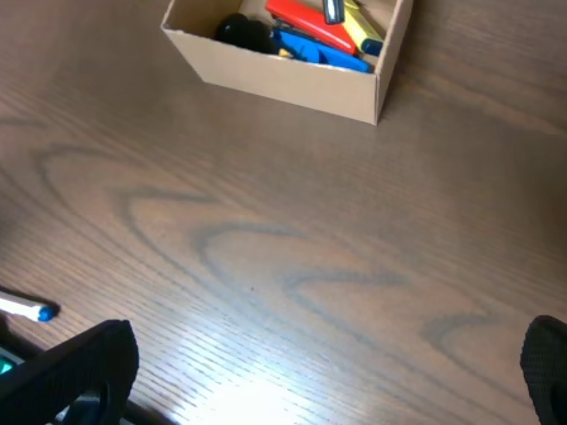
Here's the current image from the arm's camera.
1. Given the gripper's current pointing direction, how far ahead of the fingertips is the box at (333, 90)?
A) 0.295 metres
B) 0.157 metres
A) 0.295 metres
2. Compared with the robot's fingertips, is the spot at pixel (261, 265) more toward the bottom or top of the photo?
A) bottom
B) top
B) top
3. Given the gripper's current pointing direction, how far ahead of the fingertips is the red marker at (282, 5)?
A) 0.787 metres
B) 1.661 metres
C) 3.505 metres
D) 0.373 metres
D) 0.373 metres
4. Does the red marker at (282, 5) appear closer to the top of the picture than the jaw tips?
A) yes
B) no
A) yes
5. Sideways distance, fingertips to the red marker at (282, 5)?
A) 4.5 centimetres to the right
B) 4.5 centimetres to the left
B) 4.5 centimetres to the left
